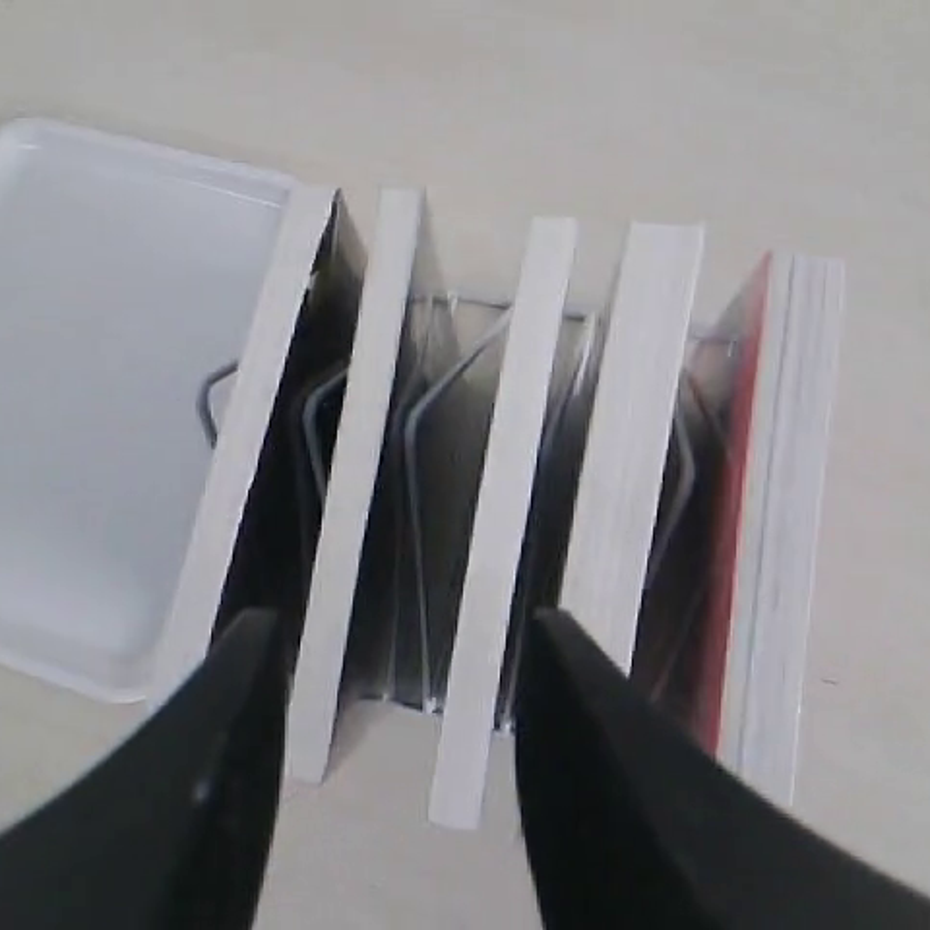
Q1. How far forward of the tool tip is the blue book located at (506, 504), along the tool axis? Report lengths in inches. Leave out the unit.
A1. 3.9

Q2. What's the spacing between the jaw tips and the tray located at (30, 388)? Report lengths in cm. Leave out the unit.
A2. 40.1

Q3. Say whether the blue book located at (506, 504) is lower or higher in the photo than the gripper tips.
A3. higher

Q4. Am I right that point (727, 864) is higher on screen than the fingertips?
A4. no

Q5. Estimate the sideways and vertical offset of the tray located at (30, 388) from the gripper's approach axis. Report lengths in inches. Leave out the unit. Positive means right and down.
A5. (-7.2, 3.0)

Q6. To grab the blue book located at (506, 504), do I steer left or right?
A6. right

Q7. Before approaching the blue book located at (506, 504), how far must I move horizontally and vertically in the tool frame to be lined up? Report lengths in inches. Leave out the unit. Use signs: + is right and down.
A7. (0.9, 0.9)

